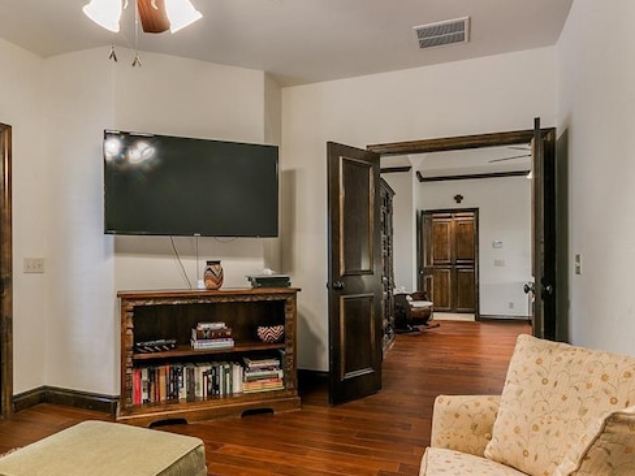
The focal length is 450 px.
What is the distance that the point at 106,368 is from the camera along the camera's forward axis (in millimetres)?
3293

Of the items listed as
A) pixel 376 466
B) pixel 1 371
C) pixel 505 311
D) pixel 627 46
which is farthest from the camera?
pixel 505 311

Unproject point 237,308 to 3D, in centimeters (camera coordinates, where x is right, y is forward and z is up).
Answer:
(-66, 369, -59)

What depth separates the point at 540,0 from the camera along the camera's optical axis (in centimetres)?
296

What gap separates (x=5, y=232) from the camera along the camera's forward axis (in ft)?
10.4

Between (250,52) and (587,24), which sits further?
(250,52)

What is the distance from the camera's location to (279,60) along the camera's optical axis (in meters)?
3.72

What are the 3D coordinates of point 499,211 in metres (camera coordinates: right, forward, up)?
(3.40, 8.72, 0.50)

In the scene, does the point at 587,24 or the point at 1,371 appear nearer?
the point at 587,24

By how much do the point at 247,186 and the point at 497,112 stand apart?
2.11m

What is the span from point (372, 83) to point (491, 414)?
10.3ft

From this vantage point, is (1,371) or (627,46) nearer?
(627,46)

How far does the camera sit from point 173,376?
319cm

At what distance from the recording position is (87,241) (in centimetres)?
336

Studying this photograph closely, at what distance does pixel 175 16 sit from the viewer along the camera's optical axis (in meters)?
1.99

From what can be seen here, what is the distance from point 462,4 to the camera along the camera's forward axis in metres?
2.98

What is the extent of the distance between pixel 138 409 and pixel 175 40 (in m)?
2.65

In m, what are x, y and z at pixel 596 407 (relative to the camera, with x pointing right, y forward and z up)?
(0.82, 1.37, -0.50)

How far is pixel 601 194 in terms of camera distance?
2404 millimetres

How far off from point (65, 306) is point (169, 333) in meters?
0.83

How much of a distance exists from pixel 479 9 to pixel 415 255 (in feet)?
18.8

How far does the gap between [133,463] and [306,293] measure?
2707mm

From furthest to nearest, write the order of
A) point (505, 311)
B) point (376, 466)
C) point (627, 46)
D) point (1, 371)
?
point (505, 311) > point (1, 371) > point (376, 466) > point (627, 46)
